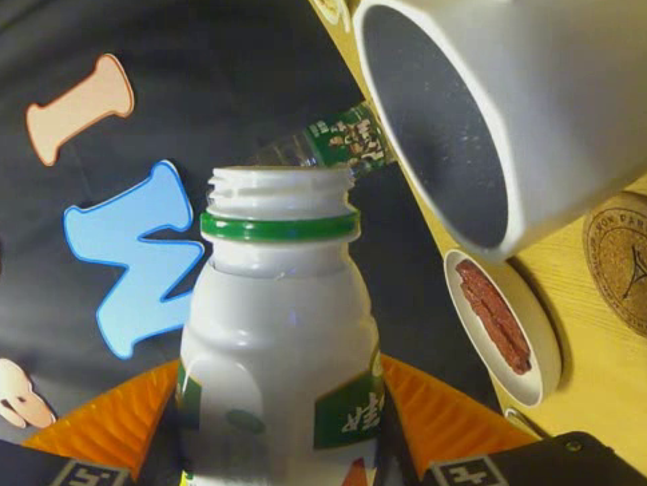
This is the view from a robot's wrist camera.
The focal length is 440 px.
1. How much extra distance from the camera does the surface at 583,303 have compared with the surface at 338,437?
171 millimetres.
2. Say which is nearer to the lens: the surface at 103,276 or the surface at 485,86.
The surface at 485,86.
3. I need to know if the surface at 317,299 is closer than 200 millimetres to the camera.
Yes.
4. Depth to the surface at 7,251, please.
768 millimetres.
5. distance camera the surface at 520,12
61 millimetres.
6. If you stretched a string from the surface at 103,276 straight to the surface at 583,303, how long would it be?
764 millimetres.
7. Q: distance between the surface at 338,437 and the surface at 485,86?
97 millimetres.
